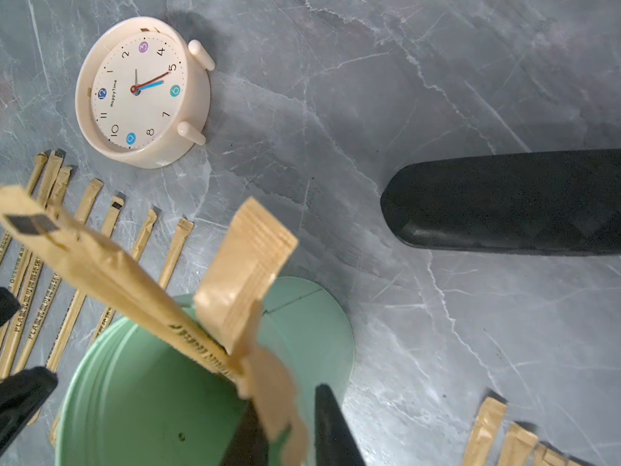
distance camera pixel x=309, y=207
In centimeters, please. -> 26.3 centimeters
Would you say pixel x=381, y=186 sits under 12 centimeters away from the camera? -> No
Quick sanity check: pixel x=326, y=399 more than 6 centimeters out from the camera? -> Yes
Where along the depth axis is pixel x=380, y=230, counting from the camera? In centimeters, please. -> 25.1 centimeters
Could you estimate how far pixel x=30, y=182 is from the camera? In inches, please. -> 12.6 inches
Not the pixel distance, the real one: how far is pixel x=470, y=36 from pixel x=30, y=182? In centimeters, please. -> 45.0 centimeters
